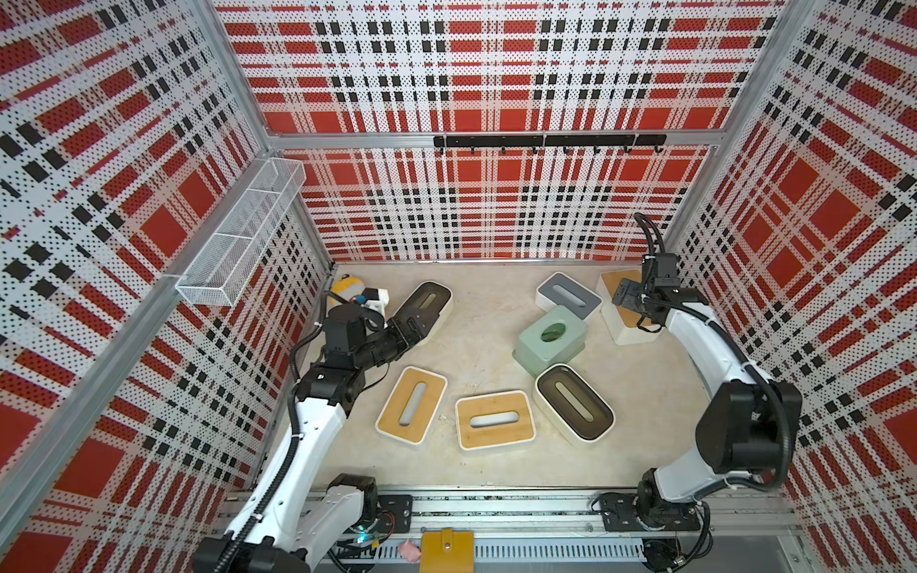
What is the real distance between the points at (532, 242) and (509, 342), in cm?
41.2
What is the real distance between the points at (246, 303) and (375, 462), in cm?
49.4
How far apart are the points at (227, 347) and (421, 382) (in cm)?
44.6
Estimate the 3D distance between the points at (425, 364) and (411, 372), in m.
0.083
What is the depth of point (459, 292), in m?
1.090
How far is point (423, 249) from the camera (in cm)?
126.1
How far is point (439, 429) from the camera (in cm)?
87.0
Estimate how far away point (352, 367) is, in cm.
57.3
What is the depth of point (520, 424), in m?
0.828
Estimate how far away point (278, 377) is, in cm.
98.2
